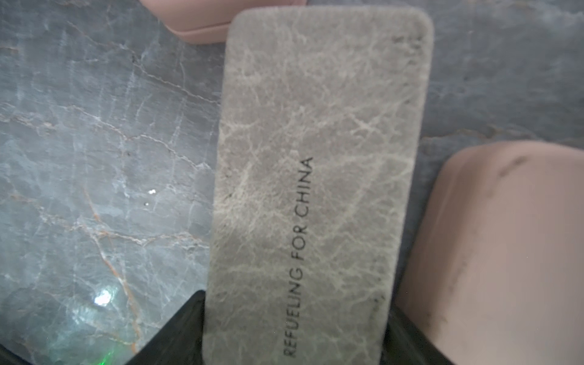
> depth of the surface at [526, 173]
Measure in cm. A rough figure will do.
6 centimeters
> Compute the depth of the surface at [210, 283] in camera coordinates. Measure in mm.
76 millimeters
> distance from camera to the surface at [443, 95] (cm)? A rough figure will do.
9 centimeters
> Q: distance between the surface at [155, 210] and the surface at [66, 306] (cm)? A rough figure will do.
9 centimeters
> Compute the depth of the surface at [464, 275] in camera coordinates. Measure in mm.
69 millimeters
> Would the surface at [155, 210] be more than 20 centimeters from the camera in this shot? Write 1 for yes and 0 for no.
0
